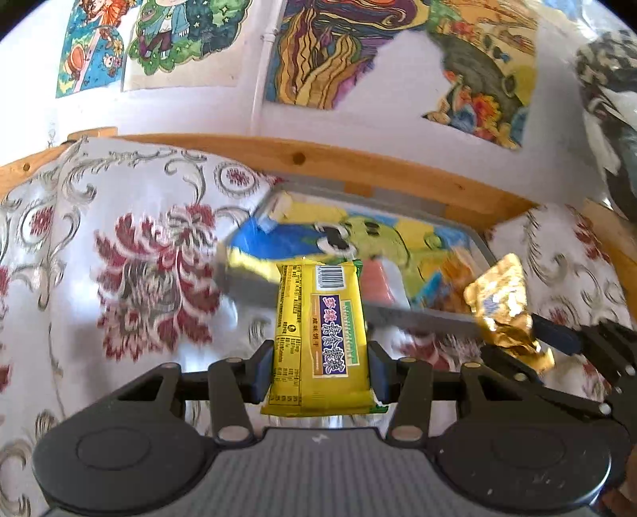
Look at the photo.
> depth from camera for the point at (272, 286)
Maybe 27.8 centimetres.
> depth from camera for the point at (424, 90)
Maybe 44.0 centimetres.
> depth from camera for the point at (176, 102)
Maybe 44.0 centimetres.
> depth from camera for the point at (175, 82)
Maybe 41.9 centimetres.
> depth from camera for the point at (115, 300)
Maybe 22.7 centimetres.
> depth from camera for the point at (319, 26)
Maybe 37.9 centimetres.
